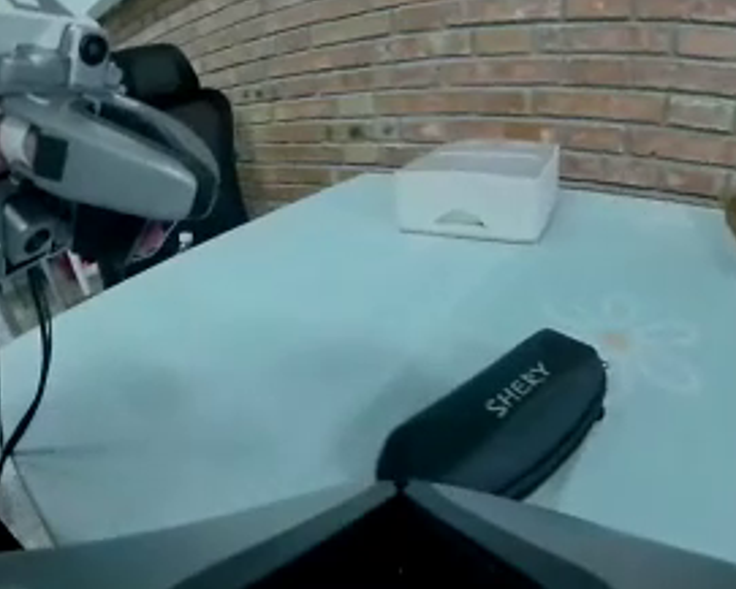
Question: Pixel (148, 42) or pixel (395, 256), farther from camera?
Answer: Pixel (148, 42).

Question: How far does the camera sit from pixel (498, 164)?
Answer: Around 56.4 cm.

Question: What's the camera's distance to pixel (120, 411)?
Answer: Around 31.5 cm.

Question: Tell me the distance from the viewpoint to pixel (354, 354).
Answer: Around 34.6 cm.

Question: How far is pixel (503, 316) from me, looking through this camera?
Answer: Around 36.3 cm.

